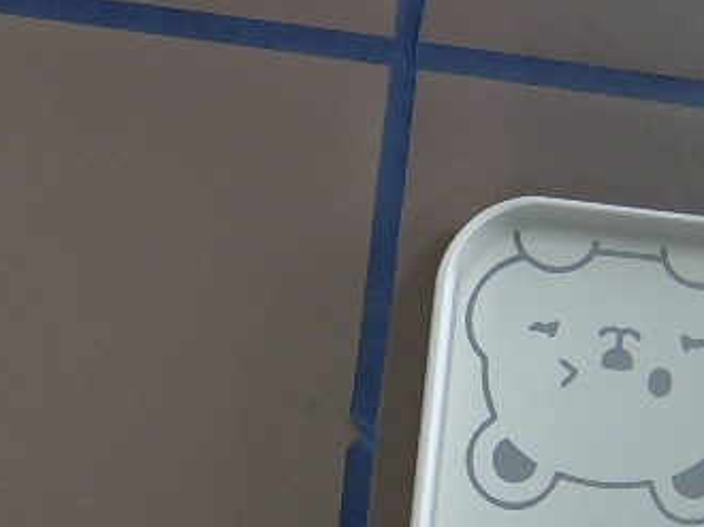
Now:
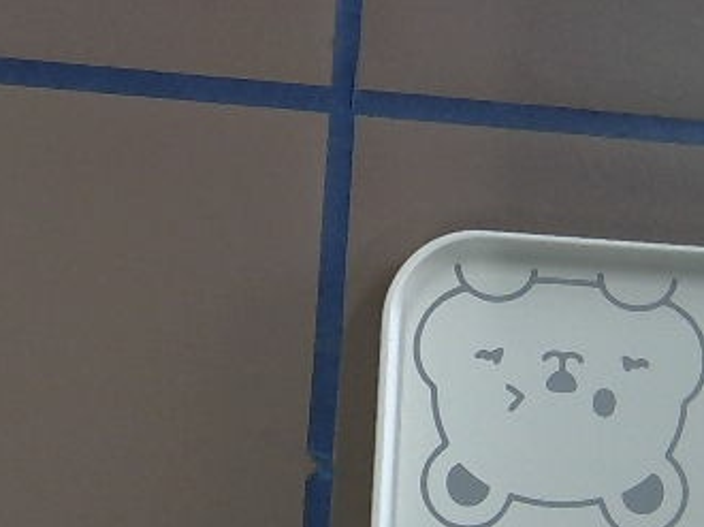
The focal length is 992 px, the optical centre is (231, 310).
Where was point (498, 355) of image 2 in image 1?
[553, 328]
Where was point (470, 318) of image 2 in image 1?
[526, 289]
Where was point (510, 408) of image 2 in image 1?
[563, 384]
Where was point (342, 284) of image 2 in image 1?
[395, 247]
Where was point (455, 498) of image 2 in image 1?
[500, 473]
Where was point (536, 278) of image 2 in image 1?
[597, 250]
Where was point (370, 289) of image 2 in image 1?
[424, 253]
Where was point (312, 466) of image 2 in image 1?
[354, 434]
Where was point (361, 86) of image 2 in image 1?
[425, 39]
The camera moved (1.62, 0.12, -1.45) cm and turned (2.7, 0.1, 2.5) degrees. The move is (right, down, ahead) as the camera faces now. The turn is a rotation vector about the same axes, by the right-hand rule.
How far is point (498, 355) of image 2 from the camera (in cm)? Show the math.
Same point in image 1: (553, 328)
Lens distortion: small
With the camera's turn undone = (553, 328) rotated by (-2.7, -0.1, -2.5) degrees = (553, 361)
Shift in x = 553 - 498 = 55 px
Pixels from centre = 553 - 231 = 322 px
Depth = (focal length · move right - pixels from centre · move ahead) / shift = (992 · 1.62 - 322 · (-1.45)) / 55 = (1607.04 - (-466.9)) / 55 = 2073.94 / 55 = 37.7 cm
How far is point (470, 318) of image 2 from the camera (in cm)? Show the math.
Same point in image 1: (526, 289)
Lens distortion: small
With the camera's turn undone = (526, 289) rotated by (-2.7, -0.1, -2.5) degrees = (524, 323)
Shift in x = 524 - 470 = 54 px
Pixels from centre = 524 - 231 = 293 px
Depth = (focal length · move right - pixels from centre · move ahead) / shift = (992 · 1.62 - 293 · (-1.45)) / 54 = (1607.04 - (-424.85)) / 54 = 2031.89 / 54 = 37.6 cm
